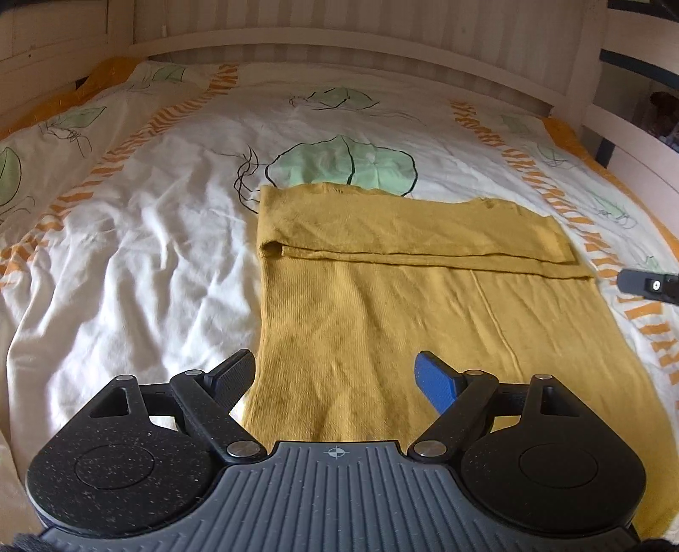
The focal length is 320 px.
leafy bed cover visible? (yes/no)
Yes
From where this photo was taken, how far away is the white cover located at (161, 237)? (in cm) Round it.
~28 cm
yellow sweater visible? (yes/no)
Yes
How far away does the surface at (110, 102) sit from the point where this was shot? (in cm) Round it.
~50 cm
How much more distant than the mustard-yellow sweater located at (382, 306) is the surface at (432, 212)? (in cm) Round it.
~10 cm
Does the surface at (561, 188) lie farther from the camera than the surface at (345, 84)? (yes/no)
No
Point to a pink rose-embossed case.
Pink rose-embossed case not found
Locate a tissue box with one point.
No tissue box in this image
